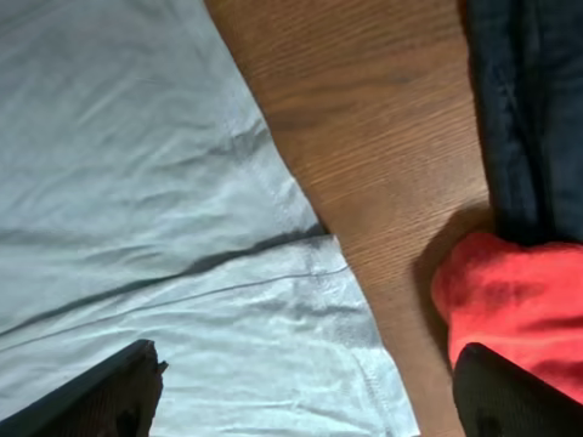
Question: Which side of the fingers is the navy shirt at (554, 111) on, and how far over?
A) 0.108 m to the right B) 0.108 m to the left
Answer: A

Question: What advance is still needed to bring the fingertips level with the navy shirt at (554, 111)?
A) 0.105 m B) 0.053 m
Answer: A

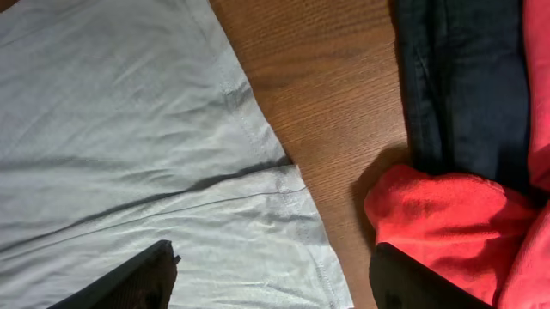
Question: Which side of the fingers is the hem cloth at (130, 129) on, and how far over?
A) 0.113 m to the right B) 0.113 m to the left
Answer: B

Question: What advance is still needed to bring the fingertips level with the hem cloth at (130, 129)?
A) 0.134 m B) 0.198 m C) 0.293 m
Answer: A

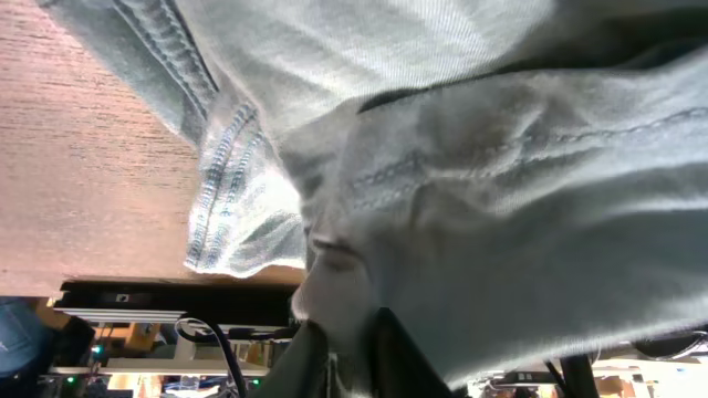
Question: Which side of the fingers is the cloth at (465, 189) on, and how far over?
A) 0.038 m to the left B) 0.038 m to the right
Answer: B

Question: What advance is still needed to bring the fingertips level with the cloth at (465, 189)?
A) 0.419 m B) 0.040 m C) 0.192 m D) 0.088 m
Answer: B

